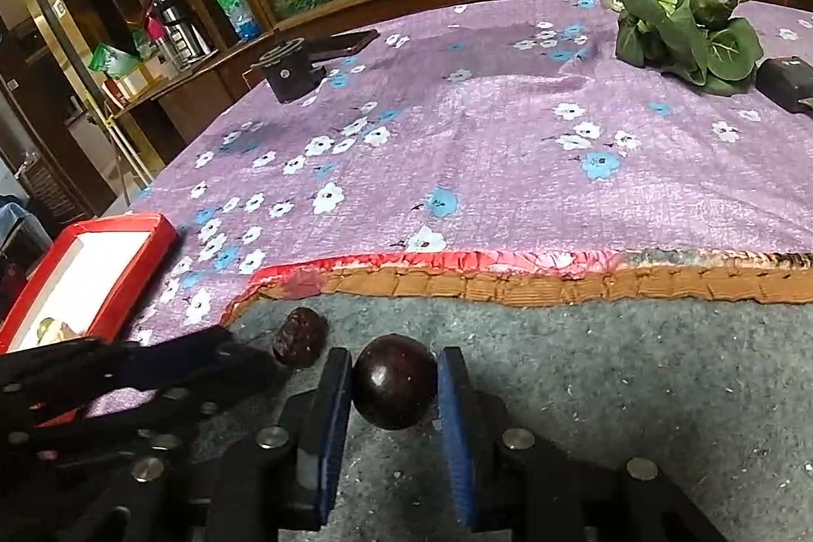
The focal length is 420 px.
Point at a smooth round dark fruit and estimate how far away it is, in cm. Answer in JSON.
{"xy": [395, 382], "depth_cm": 11.5}
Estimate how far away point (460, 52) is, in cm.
38.6
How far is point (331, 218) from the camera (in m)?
0.25
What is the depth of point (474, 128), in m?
0.26
